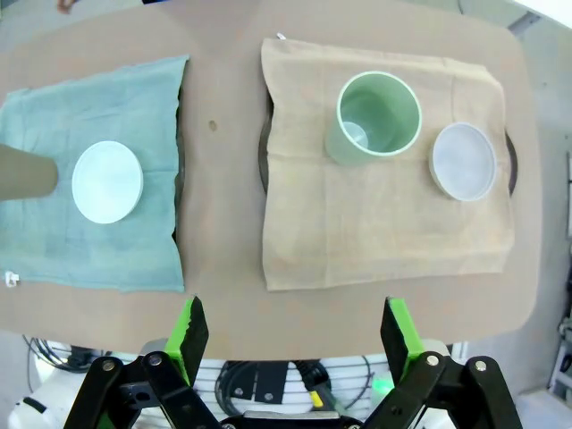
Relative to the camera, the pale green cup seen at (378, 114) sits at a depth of 37 cm.
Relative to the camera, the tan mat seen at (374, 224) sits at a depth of 46 cm.
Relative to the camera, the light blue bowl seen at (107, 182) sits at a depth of 40 cm.
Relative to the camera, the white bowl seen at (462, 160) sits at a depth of 46 cm.
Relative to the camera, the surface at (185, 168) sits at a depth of 46 cm.
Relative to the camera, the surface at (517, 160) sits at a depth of 48 cm.
